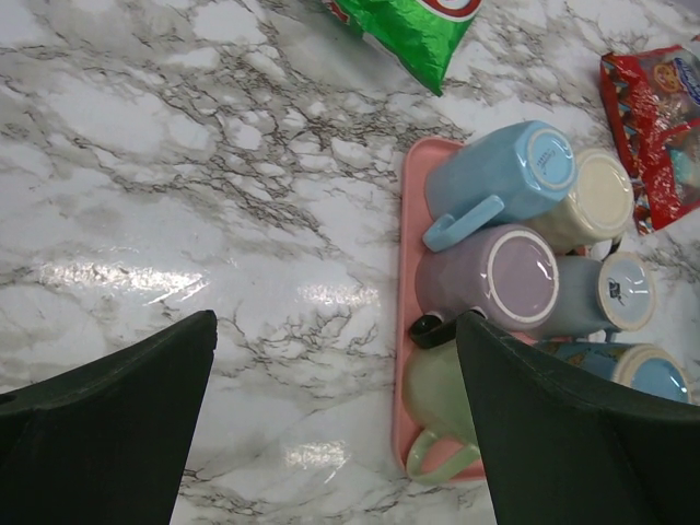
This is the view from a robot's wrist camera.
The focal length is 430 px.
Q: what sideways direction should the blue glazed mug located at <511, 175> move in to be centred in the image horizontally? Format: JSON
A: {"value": "left"}
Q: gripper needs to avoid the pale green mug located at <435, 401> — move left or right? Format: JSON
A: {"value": "left"}
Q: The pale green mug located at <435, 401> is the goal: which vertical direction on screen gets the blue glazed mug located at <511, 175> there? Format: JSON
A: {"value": "down"}
